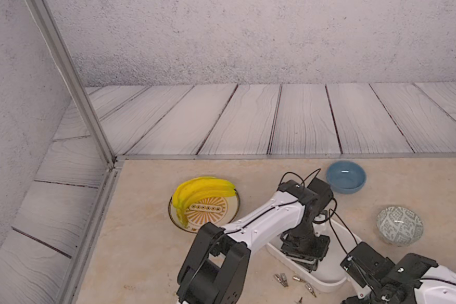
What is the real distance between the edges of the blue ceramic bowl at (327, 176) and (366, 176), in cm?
11.5
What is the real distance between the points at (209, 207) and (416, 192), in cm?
59.8
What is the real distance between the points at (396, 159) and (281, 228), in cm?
66.8
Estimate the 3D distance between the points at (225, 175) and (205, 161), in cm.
9.5
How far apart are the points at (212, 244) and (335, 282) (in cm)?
35.9
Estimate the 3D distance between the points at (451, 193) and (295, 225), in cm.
61.7
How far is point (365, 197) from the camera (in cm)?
113.9
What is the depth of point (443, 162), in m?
1.233
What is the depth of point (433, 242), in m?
1.031
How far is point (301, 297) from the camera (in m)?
0.929
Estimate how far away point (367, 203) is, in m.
1.123
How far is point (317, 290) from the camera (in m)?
0.936
